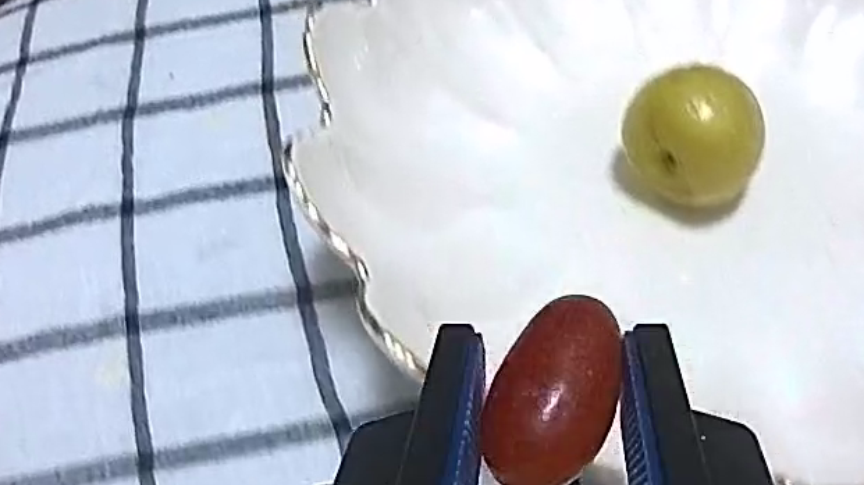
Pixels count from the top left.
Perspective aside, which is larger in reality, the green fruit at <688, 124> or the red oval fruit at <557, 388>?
The green fruit
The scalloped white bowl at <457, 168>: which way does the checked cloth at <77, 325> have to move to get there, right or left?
Right
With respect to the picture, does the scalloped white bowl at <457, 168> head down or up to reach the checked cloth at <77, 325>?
Down
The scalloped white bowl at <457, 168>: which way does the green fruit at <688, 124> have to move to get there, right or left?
Left
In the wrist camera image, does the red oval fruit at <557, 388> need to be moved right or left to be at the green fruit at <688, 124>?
Right
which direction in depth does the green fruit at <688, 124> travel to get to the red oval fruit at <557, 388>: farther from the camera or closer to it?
Closer
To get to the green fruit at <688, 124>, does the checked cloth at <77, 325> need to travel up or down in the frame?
Up
